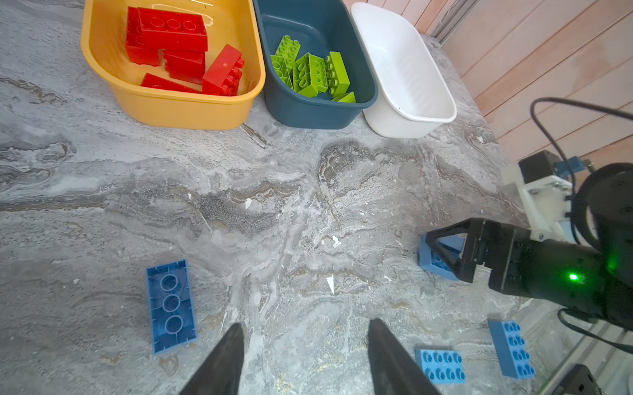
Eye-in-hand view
Compute the depth of pixel (308, 364) in camera coordinates. (in centimeters) Roughly is fine.
23
How far is pixel (446, 113) away from pixel (181, 327) in centimeters? Roughly is fine.
47
Tell me the distance from the viewpoint to the upturned blue lego at pixel (171, 307). (in centimeters) Roughly is fine.
19
Calculate the distance from pixel (76, 227) to the upturned blue lego at pixel (171, 307). (in centimeters) Roughly is fine.
11
How far back from the lens is pixel (76, 227) in centimeters? Roughly is fine.
20
